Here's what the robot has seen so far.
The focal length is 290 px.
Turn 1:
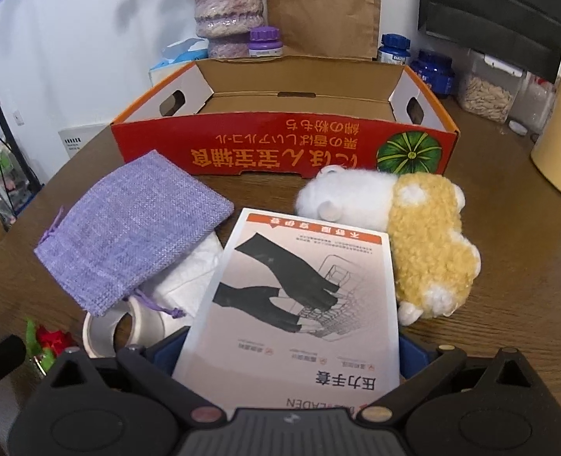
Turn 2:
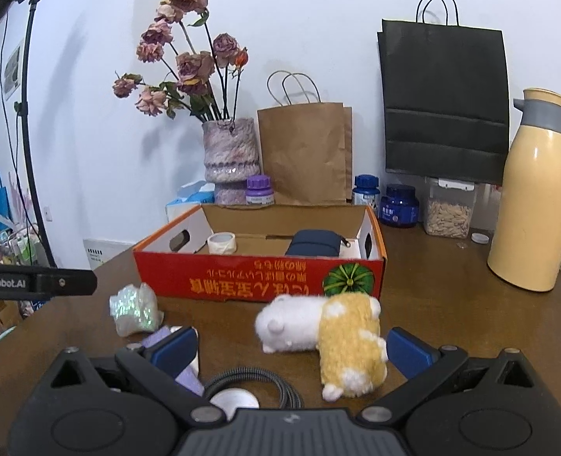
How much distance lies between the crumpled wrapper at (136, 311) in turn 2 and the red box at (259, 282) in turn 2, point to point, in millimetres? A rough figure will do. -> about 149 mm
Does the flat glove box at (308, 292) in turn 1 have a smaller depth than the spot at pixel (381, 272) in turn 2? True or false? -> true
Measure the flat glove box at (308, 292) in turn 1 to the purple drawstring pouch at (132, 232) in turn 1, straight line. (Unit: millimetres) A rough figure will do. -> about 134 mm
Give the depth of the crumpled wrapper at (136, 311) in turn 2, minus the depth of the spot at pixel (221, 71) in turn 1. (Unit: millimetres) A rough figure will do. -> -126 mm
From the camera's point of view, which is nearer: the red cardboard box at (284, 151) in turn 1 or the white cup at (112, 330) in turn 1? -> the white cup
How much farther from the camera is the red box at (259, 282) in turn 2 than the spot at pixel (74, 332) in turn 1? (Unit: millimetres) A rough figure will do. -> 167 mm
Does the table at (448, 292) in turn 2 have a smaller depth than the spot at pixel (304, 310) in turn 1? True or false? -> false
